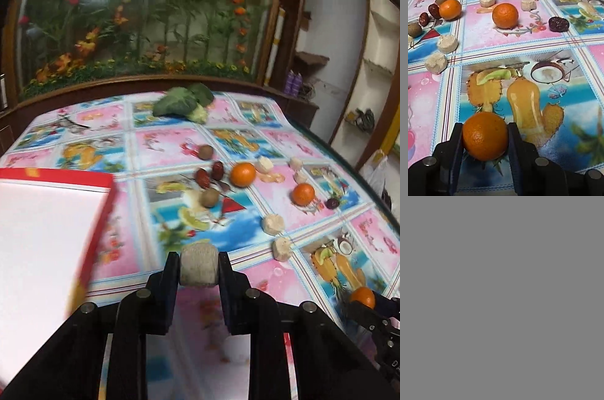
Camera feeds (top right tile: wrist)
gripper aperture needed for the orange seen at 485,137? Use cm. Number only.
=> 2.6
Estimate the camera's range to the orange seen at 485,137. Use cm. Number only.
=> 9.5
I'd like the distance from the camera to the dark date seen at 558,23. Use cm. Number only.
=> 18.5
